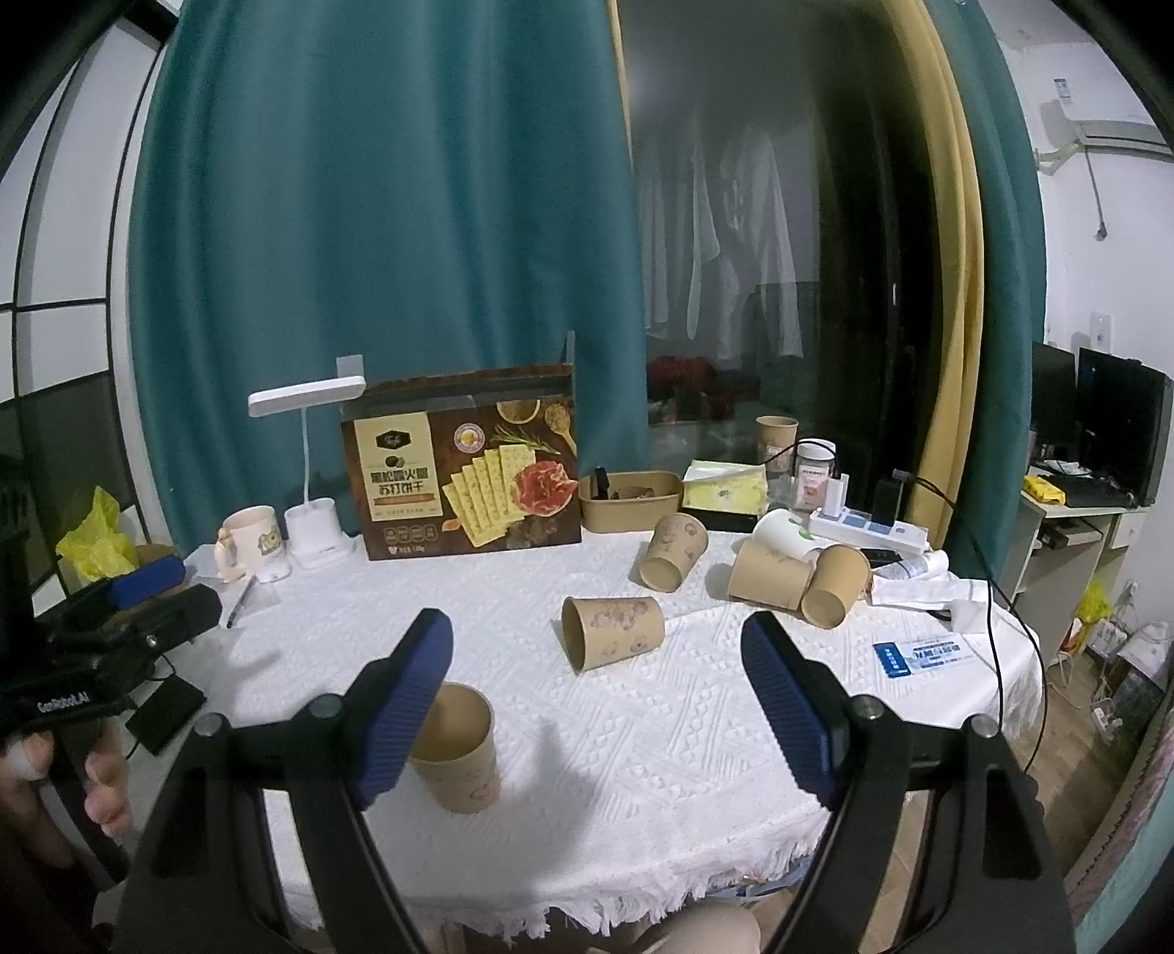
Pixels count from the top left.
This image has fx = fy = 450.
(1) In inches, what is the displacement from the camera's optical center to the desk lamp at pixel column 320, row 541? Use the axes x right, y down, z forward.
Solution: [-17.1, 3.2, 24.2]
(2) Can you work out the 3D position of the mug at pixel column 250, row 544 relative to the camera? Please use x right, y down, z forward and give the numbers in inches.
Solution: [-20.7, 3.2, 21.2]
(3) x, y, z in inches of the tan paper cup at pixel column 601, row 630 relative to the camera (x right, y down, z forward)?
Solution: [0.3, 4.8, 15.0]
